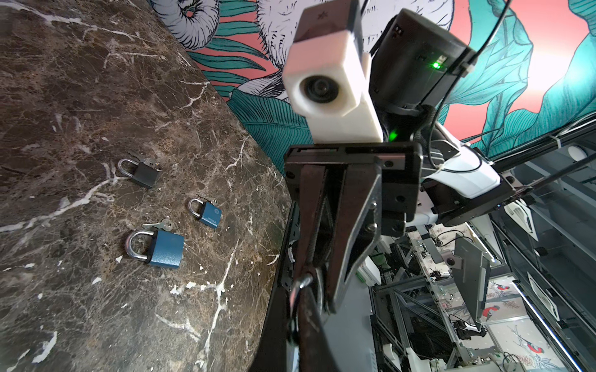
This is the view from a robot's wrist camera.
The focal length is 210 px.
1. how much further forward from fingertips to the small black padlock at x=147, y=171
23.4 centimeters
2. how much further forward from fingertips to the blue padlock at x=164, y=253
15.4 centimeters
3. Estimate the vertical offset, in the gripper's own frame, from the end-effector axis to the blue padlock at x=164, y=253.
Down by 12.6 centimeters
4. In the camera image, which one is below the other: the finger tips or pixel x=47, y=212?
The finger tips
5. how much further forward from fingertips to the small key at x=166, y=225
19.8 centimeters
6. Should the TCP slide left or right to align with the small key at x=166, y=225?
Left
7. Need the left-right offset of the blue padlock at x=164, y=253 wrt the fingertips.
Left by 17.1 centimeters
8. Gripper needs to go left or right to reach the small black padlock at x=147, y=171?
Left
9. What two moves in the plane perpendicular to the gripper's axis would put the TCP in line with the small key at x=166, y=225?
Left by 18.8 centimeters, then down by 11.5 centimeters
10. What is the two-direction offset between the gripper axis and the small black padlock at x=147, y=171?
Left by 21.7 centimeters, then down by 4.6 centimeters
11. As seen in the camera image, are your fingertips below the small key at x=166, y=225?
Yes
